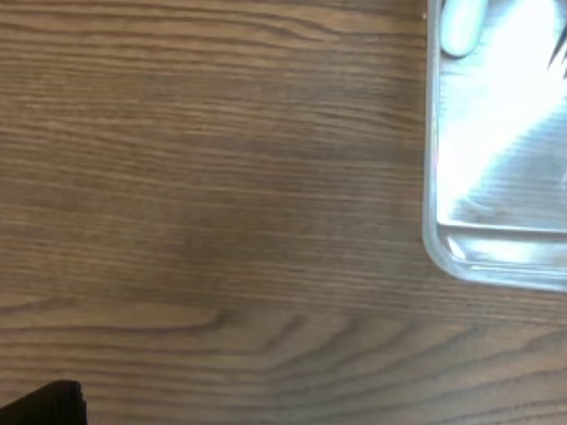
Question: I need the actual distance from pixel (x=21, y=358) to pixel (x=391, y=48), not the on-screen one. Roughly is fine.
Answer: about 0.25 m

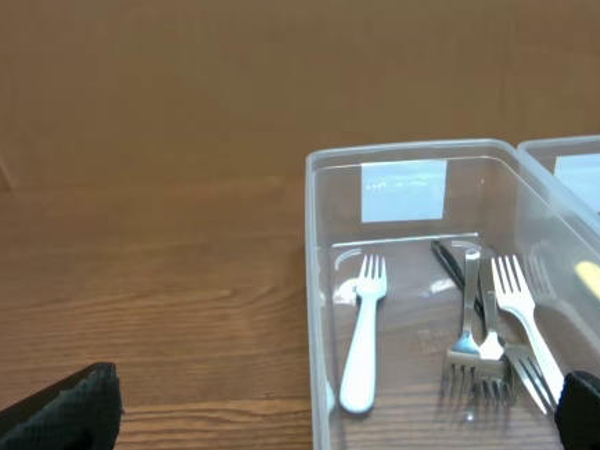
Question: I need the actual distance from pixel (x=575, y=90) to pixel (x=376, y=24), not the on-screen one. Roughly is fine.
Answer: about 0.27 m

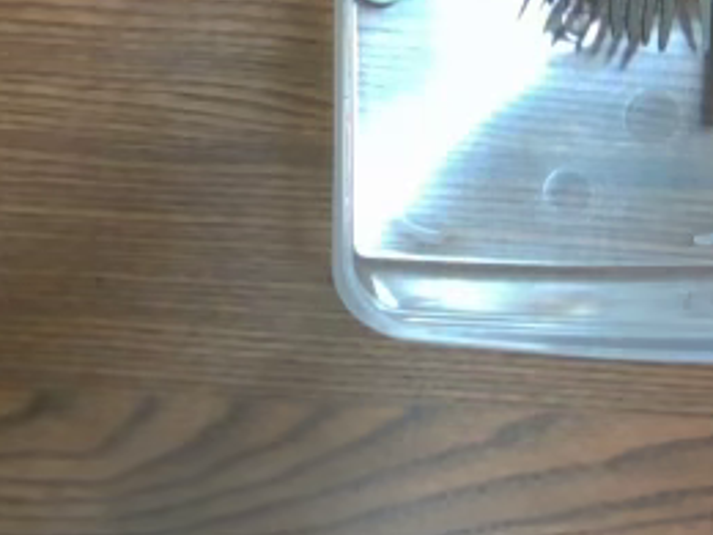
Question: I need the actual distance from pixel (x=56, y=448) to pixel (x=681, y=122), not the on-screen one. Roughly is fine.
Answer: about 0.25 m

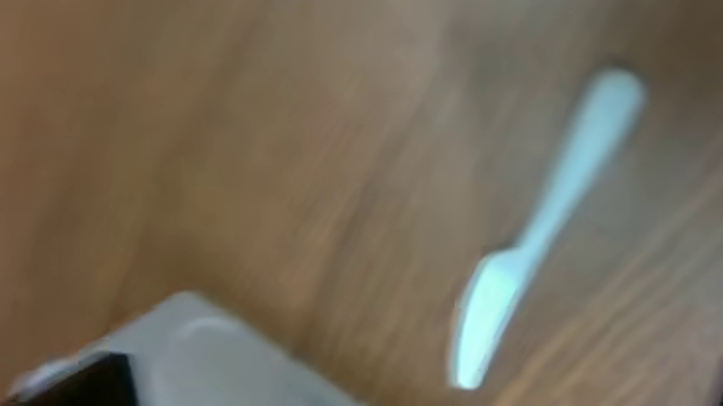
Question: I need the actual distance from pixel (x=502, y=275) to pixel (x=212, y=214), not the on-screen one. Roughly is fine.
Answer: about 0.15 m

